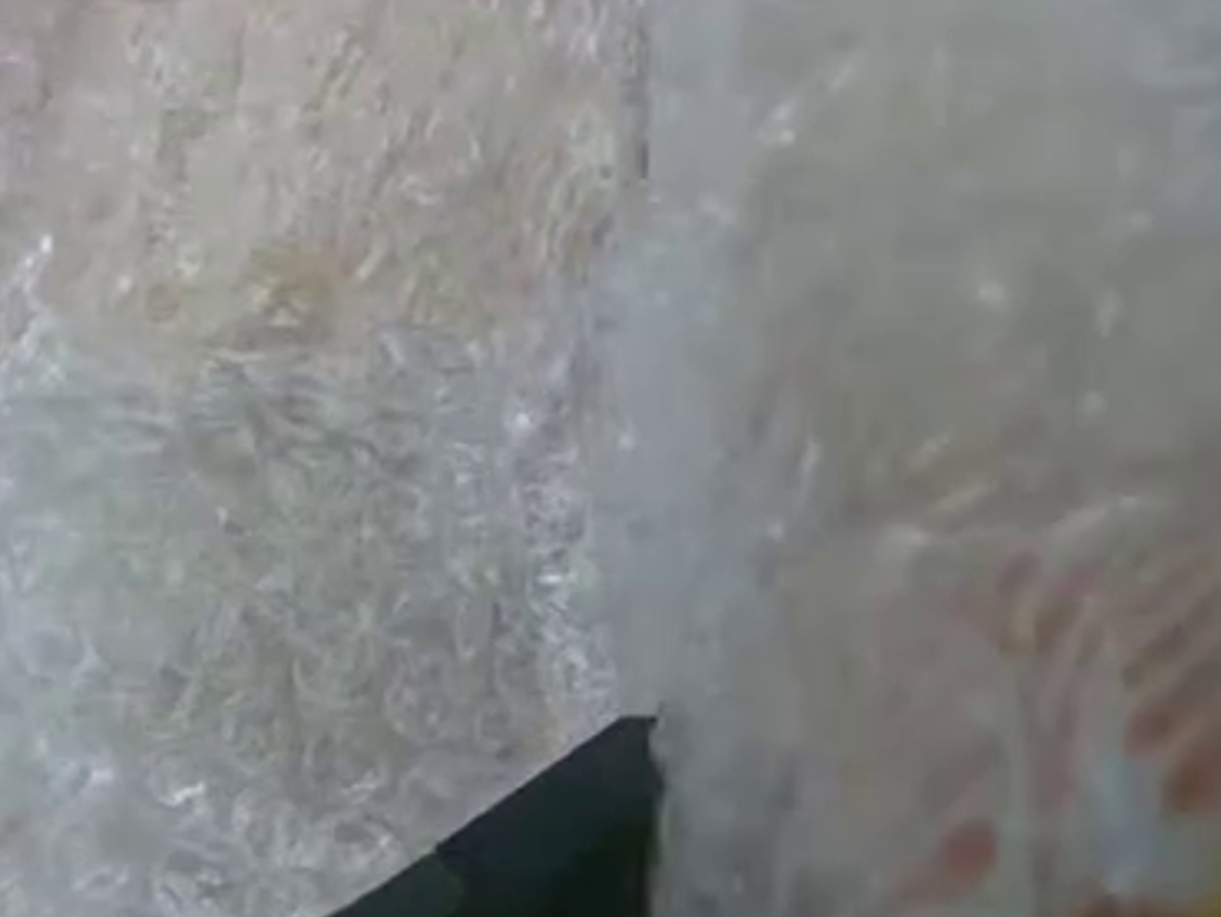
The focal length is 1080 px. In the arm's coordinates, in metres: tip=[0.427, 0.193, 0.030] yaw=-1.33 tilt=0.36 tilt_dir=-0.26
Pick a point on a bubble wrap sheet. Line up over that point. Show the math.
Bubble wrap sheet: pixel (137, 230)
Where the gripper would land: (819, 739)
Offset right in the picture: about -0.074 m
Offset up in the picture: about 0.057 m
Picture right, in the arm's axes = (cos(yaw), sin(yaw)) = (cos(-1.33), sin(-1.33)) = (0.238, -0.971)
Picture up, in the arm's axes = (-sin(yaw), cos(yaw)) = (0.971, 0.238)
Move = offset right * picture right + offset up * picture up = -0.074 * (0.238, -0.971) + 0.057 * (0.971, 0.238) = (0.038, 0.085) m
New position = tip + move = (0.427, 0.193) + (0.038, 0.085) = (0.465, 0.278) m
Length of the move = sqrt(0.038^2 + 0.085^2) = 0.093 m
Lined up already (within 0.02 m)? 0.093 >= 0.02, so no
